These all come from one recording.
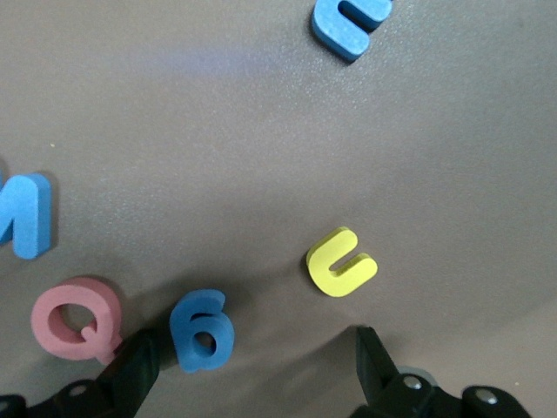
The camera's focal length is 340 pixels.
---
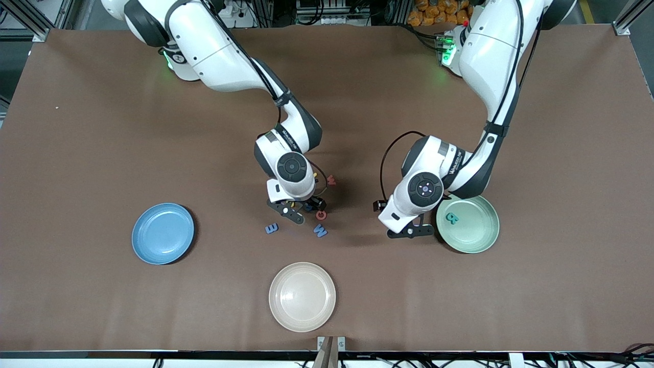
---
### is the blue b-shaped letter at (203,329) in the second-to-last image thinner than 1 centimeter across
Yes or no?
No

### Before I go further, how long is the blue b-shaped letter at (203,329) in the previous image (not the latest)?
3.4 centimeters

